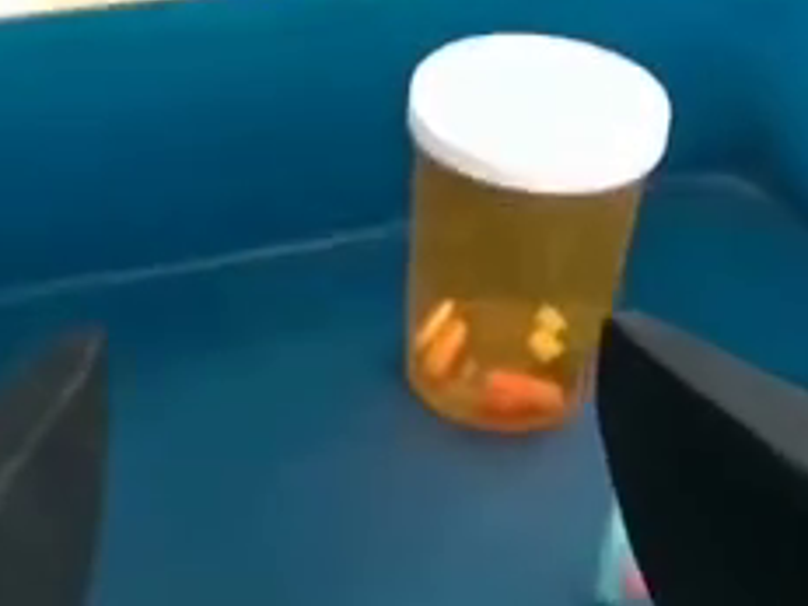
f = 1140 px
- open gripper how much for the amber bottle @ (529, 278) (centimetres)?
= 3.9
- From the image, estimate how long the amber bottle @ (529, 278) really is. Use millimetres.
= 77
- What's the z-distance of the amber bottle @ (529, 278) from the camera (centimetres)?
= 20.4
